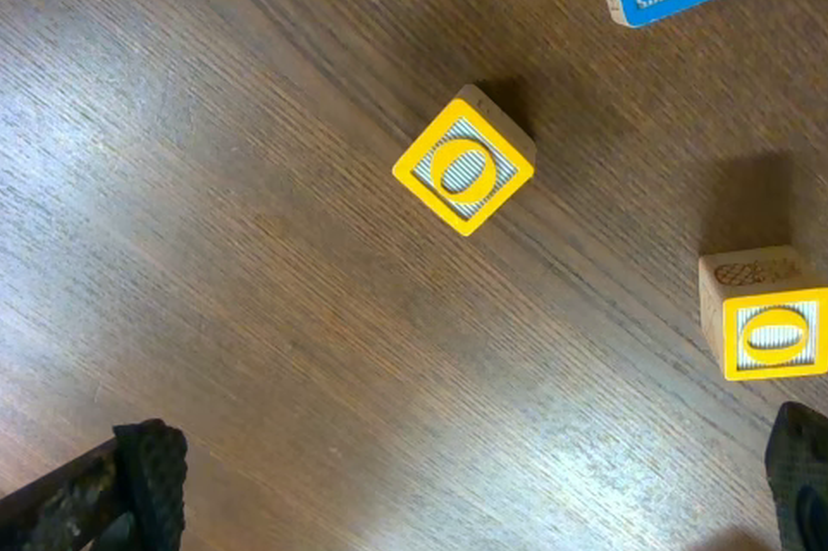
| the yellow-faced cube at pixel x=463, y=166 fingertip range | 3.4 inches |
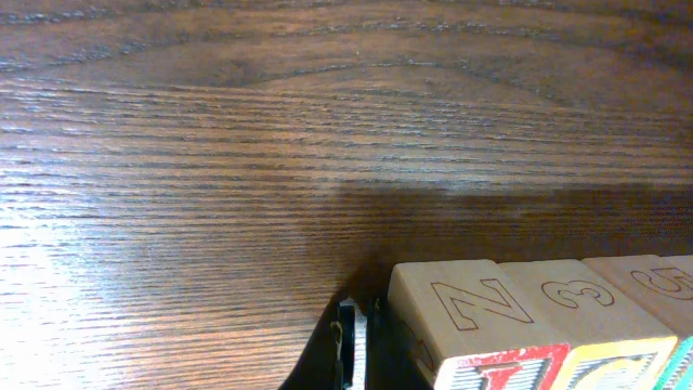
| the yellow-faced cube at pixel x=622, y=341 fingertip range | 2.5 inches |
